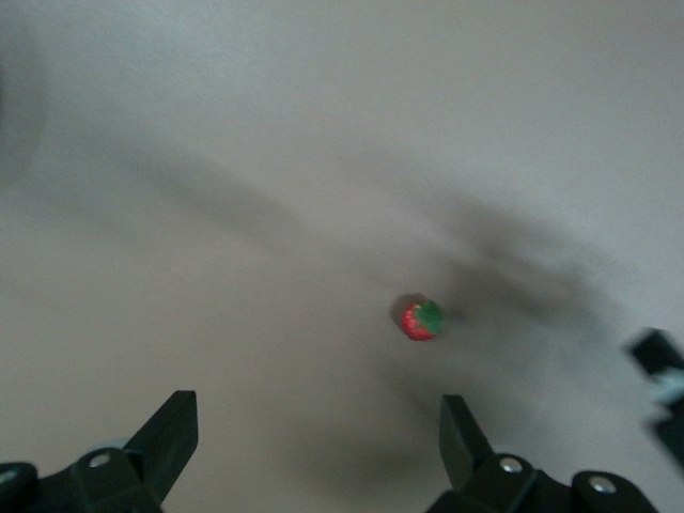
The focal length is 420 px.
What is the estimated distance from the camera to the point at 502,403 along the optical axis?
0.371 metres

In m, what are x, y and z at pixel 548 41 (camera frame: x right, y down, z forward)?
(0.147, -0.159, 0.296)

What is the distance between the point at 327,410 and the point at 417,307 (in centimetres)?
12.7

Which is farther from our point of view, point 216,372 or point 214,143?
point 216,372

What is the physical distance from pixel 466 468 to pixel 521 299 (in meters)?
0.256

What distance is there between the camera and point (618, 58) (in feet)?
0.986

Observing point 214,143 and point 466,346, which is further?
point 466,346

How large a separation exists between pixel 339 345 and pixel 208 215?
0.150 metres

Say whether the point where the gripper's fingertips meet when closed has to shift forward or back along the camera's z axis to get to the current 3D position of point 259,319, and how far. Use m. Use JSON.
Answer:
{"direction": "forward", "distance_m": 0.177}

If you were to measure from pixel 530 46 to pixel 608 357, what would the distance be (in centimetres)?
26.8

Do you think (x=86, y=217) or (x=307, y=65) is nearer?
(x=307, y=65)

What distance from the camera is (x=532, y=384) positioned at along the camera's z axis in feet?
1.204

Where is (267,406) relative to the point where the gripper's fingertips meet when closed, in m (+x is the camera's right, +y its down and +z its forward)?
(-0.058, 0.066, 0.199)

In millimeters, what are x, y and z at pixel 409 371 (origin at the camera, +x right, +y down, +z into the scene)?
(56, 96, 359)

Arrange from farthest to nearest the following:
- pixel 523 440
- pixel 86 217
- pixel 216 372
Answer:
pixel 523 440
pixel 216 372
pixel 86 217

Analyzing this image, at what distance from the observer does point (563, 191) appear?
324mm

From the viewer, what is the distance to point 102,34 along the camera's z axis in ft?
0.936

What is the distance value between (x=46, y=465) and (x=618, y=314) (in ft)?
1.712

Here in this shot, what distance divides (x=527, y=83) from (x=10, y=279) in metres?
0.426

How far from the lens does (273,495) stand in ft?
1.270

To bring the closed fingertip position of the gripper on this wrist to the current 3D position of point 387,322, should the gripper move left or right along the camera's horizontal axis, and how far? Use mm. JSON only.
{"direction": "right", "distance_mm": 45}

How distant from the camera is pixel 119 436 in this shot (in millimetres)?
365

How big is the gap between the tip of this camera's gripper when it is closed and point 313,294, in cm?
17.8

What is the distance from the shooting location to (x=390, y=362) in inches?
14.03

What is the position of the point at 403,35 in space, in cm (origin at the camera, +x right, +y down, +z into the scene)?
(4.1, -16.0, 29.2)

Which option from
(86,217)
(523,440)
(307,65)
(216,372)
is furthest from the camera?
(523,440)

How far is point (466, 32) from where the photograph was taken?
0.292 m
